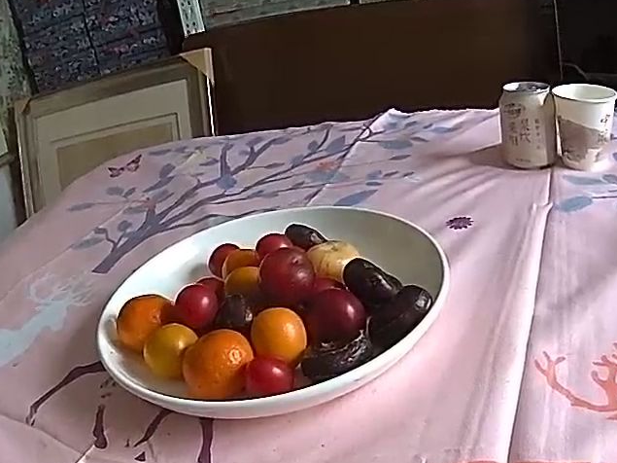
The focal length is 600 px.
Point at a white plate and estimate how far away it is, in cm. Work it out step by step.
Position in the image: (407, 253)
Edge pixels: (98, 342), (448, 284)
Size in pixels = √((448 - 98)² + (342 - 284)²) = 355 px
Physical size ≈ 25.2 cm
Distance = focal length × physical size / size in pixels = 600 × 25.2 / 355 = 42.6 cm
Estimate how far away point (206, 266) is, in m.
0.52
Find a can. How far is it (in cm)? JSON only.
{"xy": [526, 112], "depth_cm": 60.1}
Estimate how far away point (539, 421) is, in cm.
31.6
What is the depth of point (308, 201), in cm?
65.5
